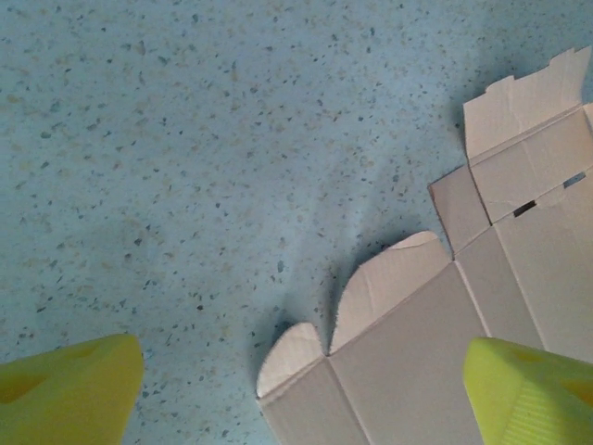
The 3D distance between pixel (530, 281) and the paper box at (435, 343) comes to 0.096 m.
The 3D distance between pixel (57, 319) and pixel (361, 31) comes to 0.202 m.
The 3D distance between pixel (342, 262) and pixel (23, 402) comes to 0.146 m.
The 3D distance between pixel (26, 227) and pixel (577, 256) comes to 0.352 m.
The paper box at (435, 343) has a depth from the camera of 0.213 m.
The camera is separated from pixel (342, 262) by 0.188 m.
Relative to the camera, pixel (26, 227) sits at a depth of 0.132 m.
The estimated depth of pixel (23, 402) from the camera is 0.061 m.
